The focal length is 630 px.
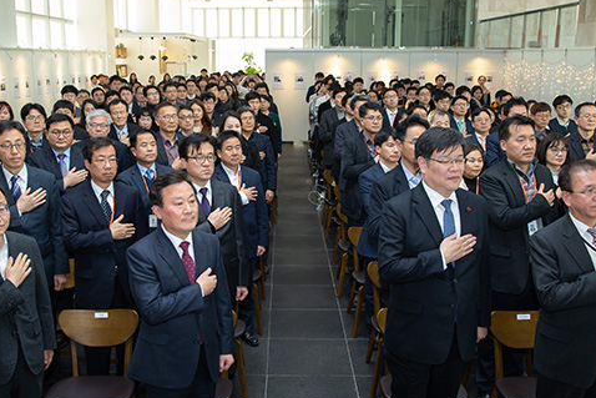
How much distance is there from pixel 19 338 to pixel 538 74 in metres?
13.5

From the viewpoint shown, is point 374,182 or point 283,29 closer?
point 374,182

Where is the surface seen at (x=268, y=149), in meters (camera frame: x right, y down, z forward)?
(-0.34, -0.56, 7.08)

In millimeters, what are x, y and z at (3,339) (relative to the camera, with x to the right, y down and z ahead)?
(-1384, 661, 2864)

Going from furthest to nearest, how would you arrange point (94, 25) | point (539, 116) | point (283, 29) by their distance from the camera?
point (283, 29) > point (94, 25) > point (539, 116)

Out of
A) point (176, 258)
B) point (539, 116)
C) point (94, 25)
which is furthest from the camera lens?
point (94, 25)

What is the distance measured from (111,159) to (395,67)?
46.0 feet

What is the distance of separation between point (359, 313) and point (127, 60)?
739 inches

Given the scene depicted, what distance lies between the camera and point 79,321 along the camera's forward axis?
3535 mm

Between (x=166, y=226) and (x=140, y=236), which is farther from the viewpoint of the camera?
(x=140, y=236)

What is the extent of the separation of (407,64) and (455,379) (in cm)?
1487

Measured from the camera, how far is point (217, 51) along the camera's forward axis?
36.1m

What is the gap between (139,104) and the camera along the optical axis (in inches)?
446

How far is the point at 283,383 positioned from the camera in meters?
4.48

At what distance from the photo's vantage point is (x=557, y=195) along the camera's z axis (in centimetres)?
414

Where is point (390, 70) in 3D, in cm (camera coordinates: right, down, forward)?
(249, -346, 1712)

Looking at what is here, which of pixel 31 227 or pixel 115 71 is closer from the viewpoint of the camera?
pixel 31 227

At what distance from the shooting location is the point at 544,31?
14051mm

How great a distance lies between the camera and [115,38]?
21313 millimetres

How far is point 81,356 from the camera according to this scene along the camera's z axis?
16.1 feet

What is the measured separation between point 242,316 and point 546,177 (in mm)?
2485

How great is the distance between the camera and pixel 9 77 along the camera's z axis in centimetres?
1193

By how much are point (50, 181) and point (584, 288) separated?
3.23 meters
